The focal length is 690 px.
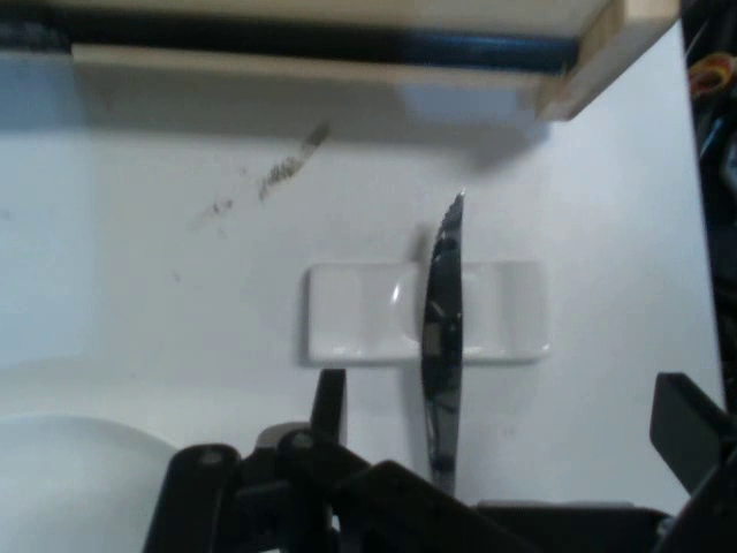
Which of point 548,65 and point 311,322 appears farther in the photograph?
point 311,322

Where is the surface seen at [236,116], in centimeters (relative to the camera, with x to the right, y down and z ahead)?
(-5.7, -6.8, 30.0)

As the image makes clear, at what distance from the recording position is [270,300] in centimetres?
29.2

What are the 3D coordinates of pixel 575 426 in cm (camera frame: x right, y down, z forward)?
(8.6, 6.3, 29.3)

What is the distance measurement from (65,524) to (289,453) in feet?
0.635

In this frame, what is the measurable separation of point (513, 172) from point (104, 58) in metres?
0.169

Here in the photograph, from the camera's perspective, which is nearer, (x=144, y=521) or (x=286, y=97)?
(x=144, y=521)

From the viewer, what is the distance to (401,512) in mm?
103

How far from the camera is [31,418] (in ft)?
0.887

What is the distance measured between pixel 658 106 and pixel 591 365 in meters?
0.119

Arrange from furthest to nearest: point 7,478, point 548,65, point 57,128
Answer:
point 57,128, point 7,478, point 548,65

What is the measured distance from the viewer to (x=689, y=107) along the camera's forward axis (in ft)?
1.027

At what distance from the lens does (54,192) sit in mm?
293

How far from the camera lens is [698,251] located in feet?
0.999

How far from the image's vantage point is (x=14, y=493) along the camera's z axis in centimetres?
27.4

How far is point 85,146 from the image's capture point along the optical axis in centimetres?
29.6

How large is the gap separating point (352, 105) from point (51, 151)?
12.8cm

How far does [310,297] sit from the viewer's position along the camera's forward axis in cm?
28.2

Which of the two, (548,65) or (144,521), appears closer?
(548,65)

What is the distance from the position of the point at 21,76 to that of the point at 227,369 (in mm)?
152

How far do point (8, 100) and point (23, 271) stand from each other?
7.3cm

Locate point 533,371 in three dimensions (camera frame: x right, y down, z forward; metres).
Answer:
(0.069, 0.040, 0.294)

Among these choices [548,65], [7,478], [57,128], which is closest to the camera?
[548,65]
